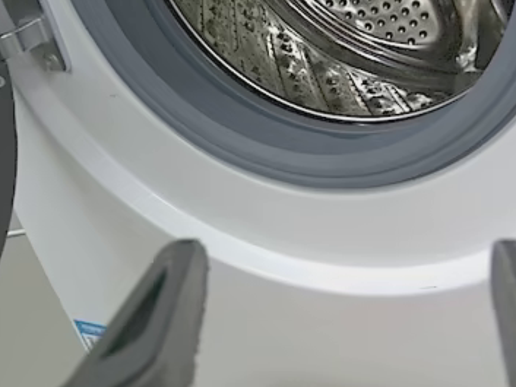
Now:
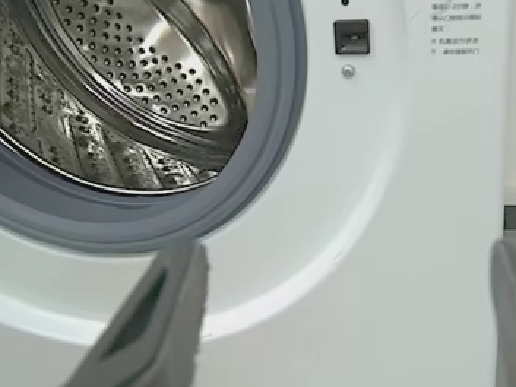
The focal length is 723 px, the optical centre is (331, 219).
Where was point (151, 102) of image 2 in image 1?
[355, 18]
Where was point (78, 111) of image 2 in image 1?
[279, 28]
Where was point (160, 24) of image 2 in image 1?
out of view
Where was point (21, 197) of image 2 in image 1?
[232, 124]
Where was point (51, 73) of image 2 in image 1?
out of view
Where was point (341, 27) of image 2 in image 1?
out of view
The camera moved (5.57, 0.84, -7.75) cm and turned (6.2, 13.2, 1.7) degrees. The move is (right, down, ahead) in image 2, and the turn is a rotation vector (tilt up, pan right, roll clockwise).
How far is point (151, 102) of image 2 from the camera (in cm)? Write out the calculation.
Match in image 1: (355, 18)
Lens distortion: small
Corrected for the turn = (355, 18) rotated by (-6.2, -13.2, -1.7) degrees = (183, 99)
Disparity in x = 183 − 151 = 32 px
Pixels from centre = 183 − 331 = -148 px
Depth = (focal length × move right − pixels from centre × move ahead) / disparity = (723 × 5.57 − (-148) × (-7.75)) / 32 = (4027.11 − 1147) / 32 = 2880.11 / 32 = 90.0 cm
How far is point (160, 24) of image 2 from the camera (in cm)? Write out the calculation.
Match in image 1: out of view, so can't triangulate
Depth by eye ≈ 86.6 cm
